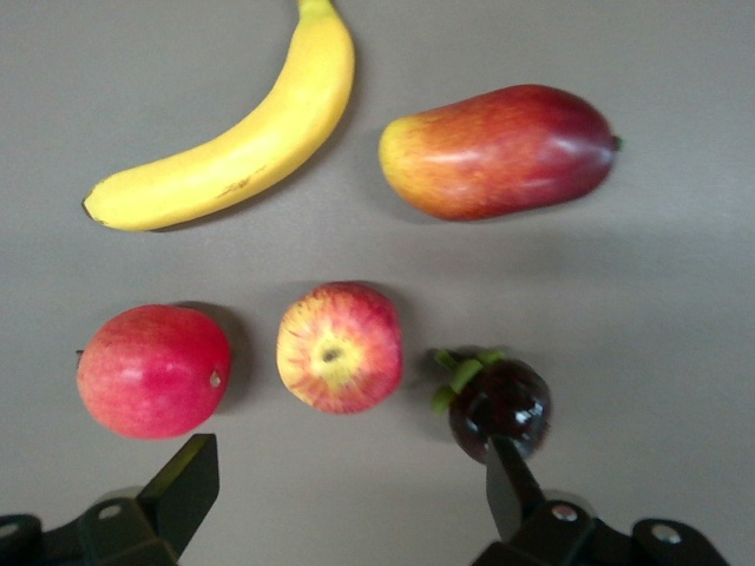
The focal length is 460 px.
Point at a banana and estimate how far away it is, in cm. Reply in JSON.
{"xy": [236, 142], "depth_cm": 24.4}
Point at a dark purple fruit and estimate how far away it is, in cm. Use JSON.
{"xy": [501, 407], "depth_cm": 24.2}
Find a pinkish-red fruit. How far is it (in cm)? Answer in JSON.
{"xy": [153, 372], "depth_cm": 23.0}
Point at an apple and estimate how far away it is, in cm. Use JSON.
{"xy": [339, 347], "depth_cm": 23.1}
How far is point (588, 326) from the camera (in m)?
0.284
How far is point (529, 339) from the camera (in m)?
0.288
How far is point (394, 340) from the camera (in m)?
0.233
